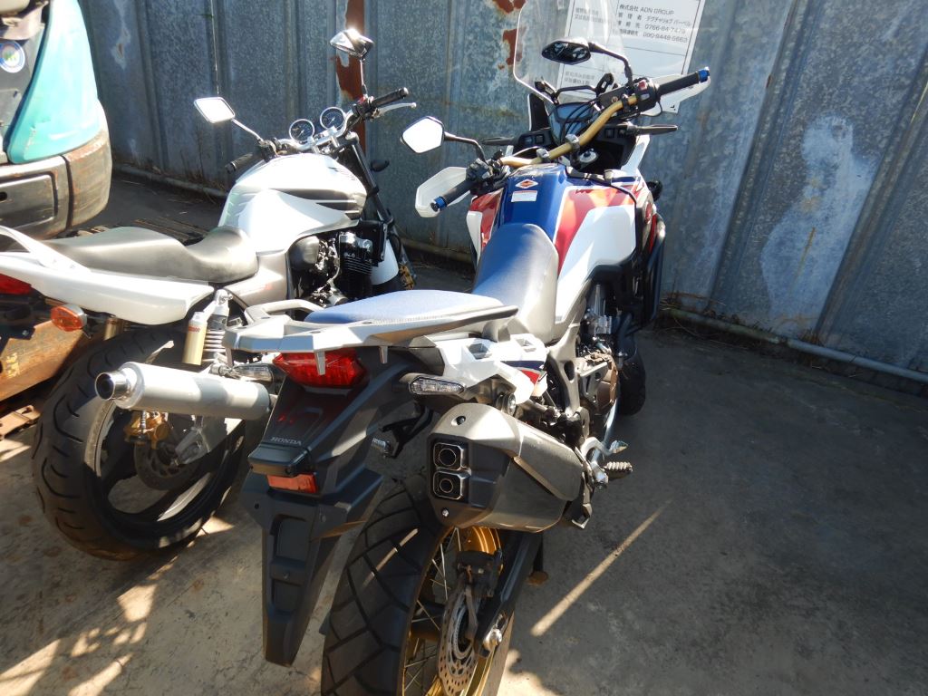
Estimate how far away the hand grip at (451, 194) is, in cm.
178.6
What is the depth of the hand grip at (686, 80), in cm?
184.7
